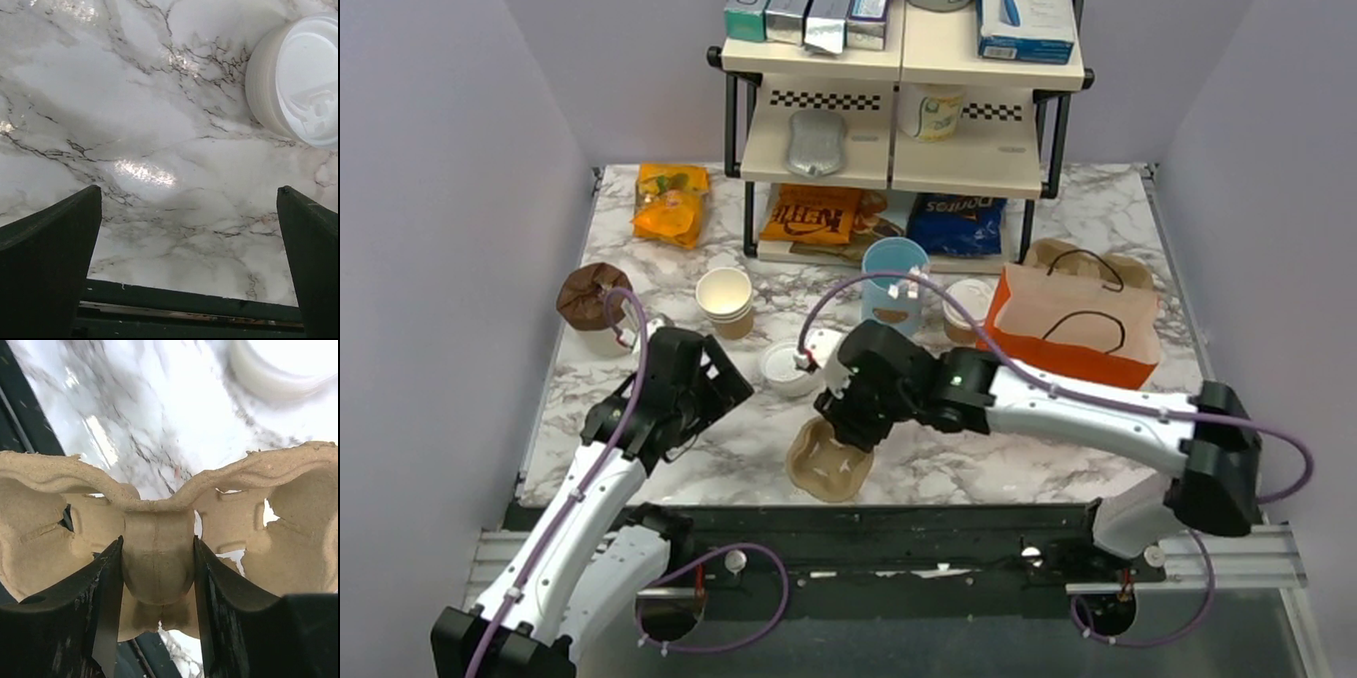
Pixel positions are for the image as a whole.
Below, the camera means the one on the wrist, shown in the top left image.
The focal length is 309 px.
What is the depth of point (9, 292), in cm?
7.7
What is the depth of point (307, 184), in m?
0.317
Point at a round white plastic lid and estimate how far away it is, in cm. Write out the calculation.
Position in the image: (314, 78)
Endpoints: (291, 138), (336, 14)
Apparent span = sqrt((336 - 291)^2 + (138 - 14)^2) = 132 px
Physical span ≈ 9.2 cm
Depth = focal length * physical span / apparent span = 309 * 9.2 / 132 = 21.5 cm
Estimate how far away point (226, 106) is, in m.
0.253
